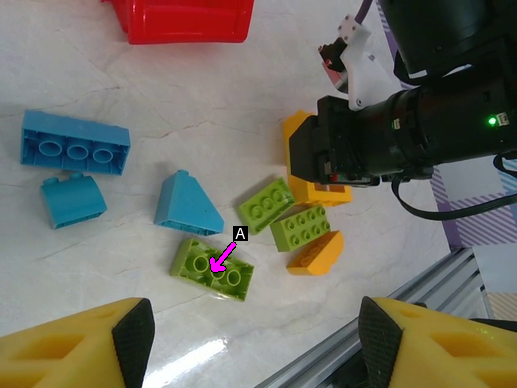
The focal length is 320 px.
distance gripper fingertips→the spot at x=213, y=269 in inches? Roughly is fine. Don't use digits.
Seven inches.

